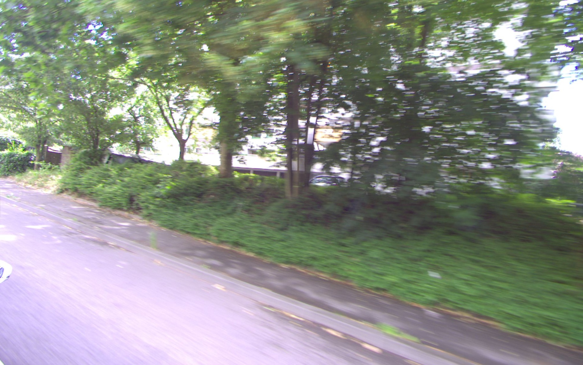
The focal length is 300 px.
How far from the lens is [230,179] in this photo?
10.7m

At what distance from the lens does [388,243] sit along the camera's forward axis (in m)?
5.80

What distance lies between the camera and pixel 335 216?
7.90 m

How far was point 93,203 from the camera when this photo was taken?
415 inches

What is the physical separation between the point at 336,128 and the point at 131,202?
22.7 ft

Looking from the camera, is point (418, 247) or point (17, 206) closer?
point (418, 247)

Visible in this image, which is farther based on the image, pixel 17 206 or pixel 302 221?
pixel 17 206

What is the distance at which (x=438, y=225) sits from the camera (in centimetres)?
622

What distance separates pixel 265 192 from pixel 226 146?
2.54m

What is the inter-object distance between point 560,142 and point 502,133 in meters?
1.20

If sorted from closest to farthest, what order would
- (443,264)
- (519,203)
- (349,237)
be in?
(443,264)
(349,237)
(519,203)

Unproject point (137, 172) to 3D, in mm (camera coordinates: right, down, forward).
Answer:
(-5334, -597, 10297)

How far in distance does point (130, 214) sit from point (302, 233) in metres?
5.83

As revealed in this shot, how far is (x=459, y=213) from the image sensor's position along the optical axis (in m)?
5.40

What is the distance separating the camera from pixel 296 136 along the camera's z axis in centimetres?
775

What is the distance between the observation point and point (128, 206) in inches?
370

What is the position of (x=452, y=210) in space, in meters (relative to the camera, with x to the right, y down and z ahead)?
(2.91, 0.35, 5.46)

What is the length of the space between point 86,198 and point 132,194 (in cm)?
298

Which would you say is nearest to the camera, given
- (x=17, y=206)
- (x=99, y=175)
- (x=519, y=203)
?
(x=519, y=203)

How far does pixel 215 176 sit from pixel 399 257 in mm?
7533

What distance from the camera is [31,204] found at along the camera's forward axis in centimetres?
888

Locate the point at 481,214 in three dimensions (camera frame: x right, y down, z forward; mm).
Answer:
(3920, 480, 6217)

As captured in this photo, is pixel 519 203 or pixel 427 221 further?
pixel 519 203
